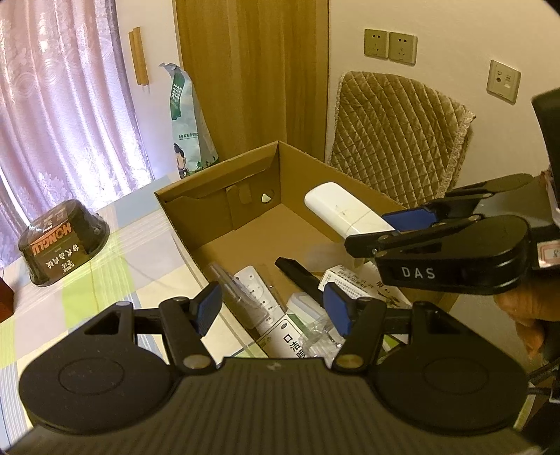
Where along the depth axis is the spot at (247, 124), counting from the camera, in centimetres? Round it. 68 cm
Where along the depth axis is the spot at (246, 276), counting from the camera, in centimetres? Round it. 35 cm
Where along the depth axis is the spot at (329, 120), counting from the camera, in centimetres? Round it. 87 cm
Where along the depth axis is the spot at (370, 56), counting from the camera, in centimetres? Round it. 62 cm
Where along the depth axis is the spot at (368, 254), counting from the camera, in centimetres? Round it. 19 cm
Where along the depth axis is the spot at (428, 251), counting from the camera, in centimetres? Round it. 12 cm
In three-dimensional space, how far apart are the spot at (428, 251) and the spot at (329, 120), in centimetres? Round it. 86 cm
So how far away from us is the spot at (481, 230) in this picture, in centimetres? Round it. 9 cm
